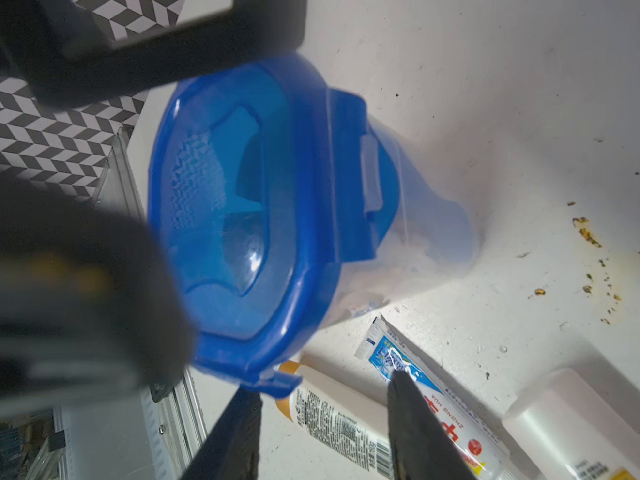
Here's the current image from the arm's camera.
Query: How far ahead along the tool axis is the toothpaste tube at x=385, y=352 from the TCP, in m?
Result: 0.079 meters.
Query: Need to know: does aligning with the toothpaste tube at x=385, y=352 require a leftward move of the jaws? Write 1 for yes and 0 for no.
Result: 0
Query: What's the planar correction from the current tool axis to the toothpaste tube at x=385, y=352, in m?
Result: Right by 0.048 meters and down by 0.076 meters.
